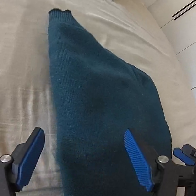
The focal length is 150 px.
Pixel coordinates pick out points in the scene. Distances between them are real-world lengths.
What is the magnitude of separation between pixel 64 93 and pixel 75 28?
114 mm

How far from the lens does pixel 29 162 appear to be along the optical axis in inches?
3.02

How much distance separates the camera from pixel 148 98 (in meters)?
0.264

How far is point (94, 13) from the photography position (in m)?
0.343

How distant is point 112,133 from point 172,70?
0.624 metres

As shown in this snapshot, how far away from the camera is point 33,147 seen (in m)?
0.087

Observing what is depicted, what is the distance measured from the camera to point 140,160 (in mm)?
85

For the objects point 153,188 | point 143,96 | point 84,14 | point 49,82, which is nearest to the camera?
point 153,188

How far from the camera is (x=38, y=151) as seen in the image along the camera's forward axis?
0.311 feet

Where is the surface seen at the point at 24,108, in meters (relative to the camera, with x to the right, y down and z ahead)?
(-0.079, 0.012, 0.145)

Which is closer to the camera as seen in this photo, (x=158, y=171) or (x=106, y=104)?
(x=158, y=171)

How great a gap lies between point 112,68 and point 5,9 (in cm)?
19.7

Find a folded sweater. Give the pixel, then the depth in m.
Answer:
(96, 105), 0.171 m

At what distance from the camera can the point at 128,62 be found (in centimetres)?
34.7

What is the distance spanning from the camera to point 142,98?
0.248m

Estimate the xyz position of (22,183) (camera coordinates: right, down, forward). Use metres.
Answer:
(-0.039, 0.047, 0.061)

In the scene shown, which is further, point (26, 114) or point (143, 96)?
point (143, 96)

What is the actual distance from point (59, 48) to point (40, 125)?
0.098 m
